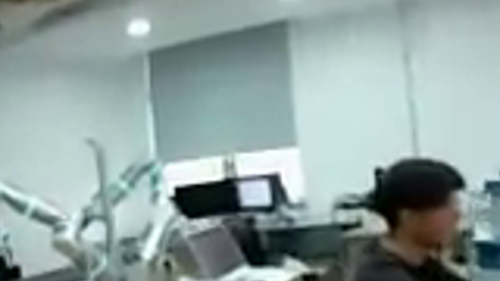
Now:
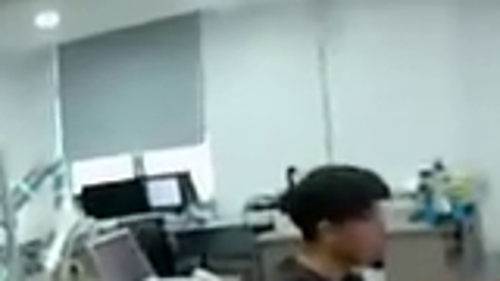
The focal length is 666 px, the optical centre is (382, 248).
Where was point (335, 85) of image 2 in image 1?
[420, 89]
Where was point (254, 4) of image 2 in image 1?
[339, 12]
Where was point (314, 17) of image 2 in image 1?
[397, 24]
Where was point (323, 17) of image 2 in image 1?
[406, 24]
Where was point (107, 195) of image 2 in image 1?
[199, 195]
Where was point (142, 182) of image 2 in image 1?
[233, 183]
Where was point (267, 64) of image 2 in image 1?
[353, 69]
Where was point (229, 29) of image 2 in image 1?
[316, 36]
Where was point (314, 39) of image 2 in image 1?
[398, 45]
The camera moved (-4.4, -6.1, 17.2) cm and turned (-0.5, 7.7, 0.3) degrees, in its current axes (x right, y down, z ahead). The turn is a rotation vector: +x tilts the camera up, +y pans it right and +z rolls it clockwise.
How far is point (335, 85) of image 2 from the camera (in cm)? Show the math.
Same point in image 1: (420, 89)
Lens distortion: small
Without the rotation = (420, 89) rotated by (0.5, -7.7, -0.3) degrees = (329, 83)
Disparity in x = 329 - 335 = -6 px, too small to triangulate
Depth by eye ≈ 514.7 cm
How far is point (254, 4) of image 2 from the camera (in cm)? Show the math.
Same point in image 1: (339, 12)
Lens distortion: too large to triangulate
Depth by eye ≈ 518.4 cm
